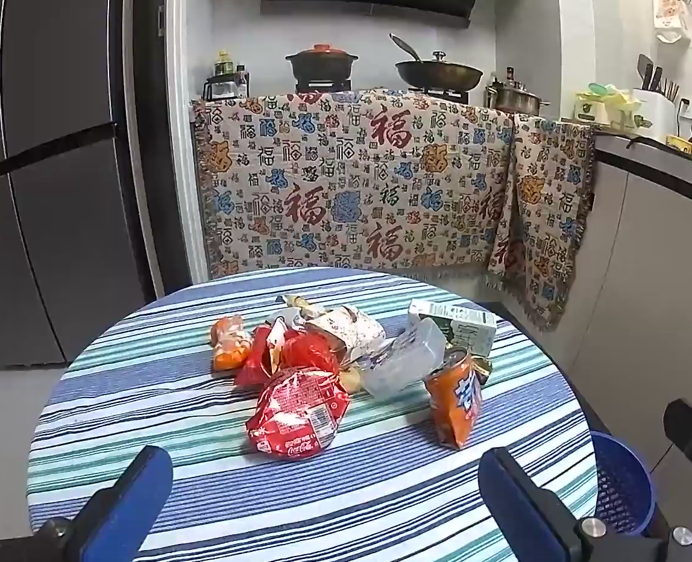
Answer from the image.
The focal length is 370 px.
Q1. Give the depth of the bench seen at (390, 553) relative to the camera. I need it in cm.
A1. It's 22.7 centimetres away.

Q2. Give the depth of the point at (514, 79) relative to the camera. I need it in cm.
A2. It's 134.8 centimetres away.

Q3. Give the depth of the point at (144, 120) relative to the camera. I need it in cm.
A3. It's 81.6 centimetres away.

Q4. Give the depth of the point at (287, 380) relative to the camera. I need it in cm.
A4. It's 33.7 centimetres away.

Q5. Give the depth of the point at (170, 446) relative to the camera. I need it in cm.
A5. It's 31.0 centimetres away.

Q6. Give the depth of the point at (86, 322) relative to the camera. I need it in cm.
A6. It's 104.4 centimetres away.

